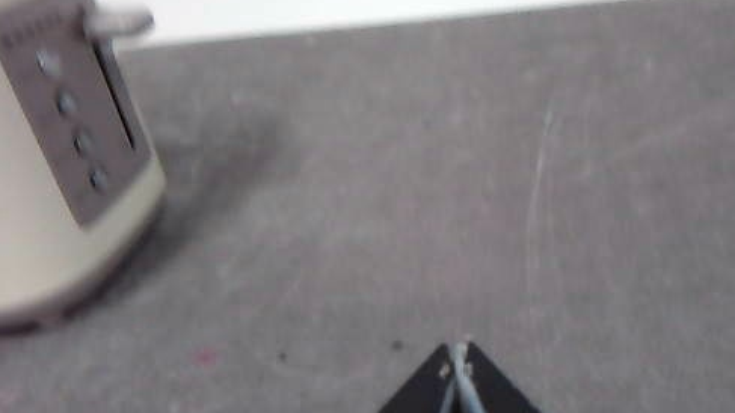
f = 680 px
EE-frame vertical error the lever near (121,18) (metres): up: 0.048
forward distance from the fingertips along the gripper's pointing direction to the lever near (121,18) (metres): 0.243
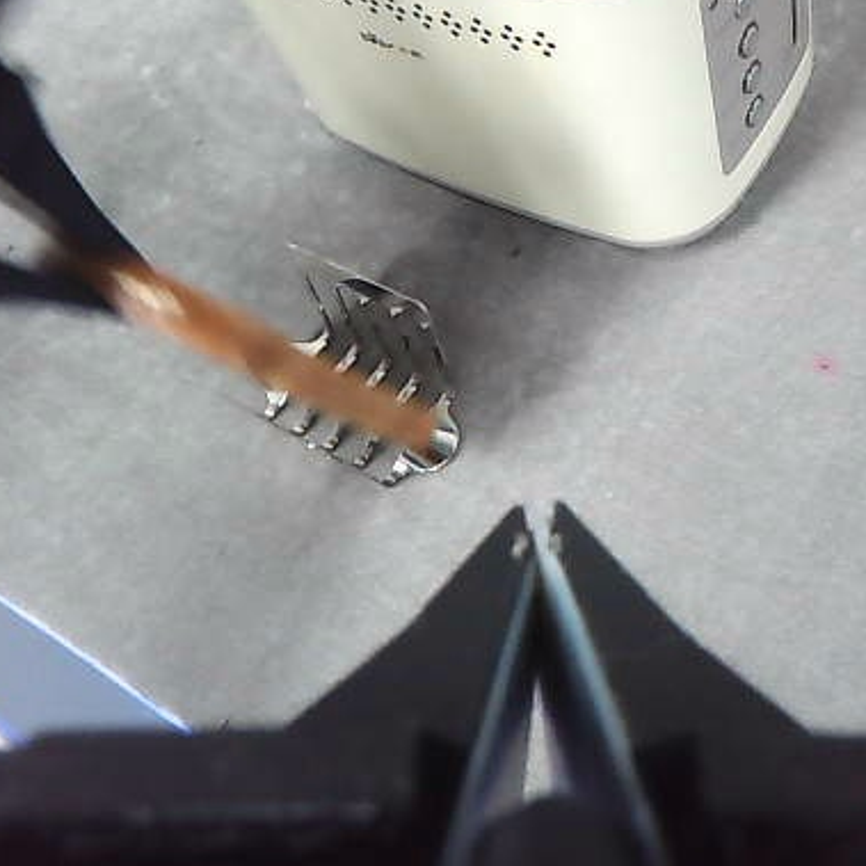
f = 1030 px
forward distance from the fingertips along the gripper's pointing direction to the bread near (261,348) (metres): 0.221
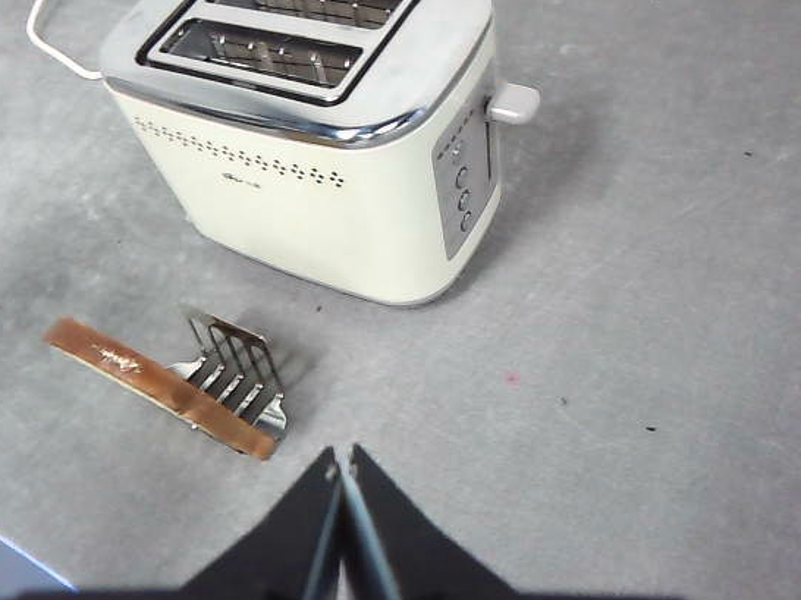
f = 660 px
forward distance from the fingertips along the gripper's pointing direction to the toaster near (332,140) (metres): 0.264
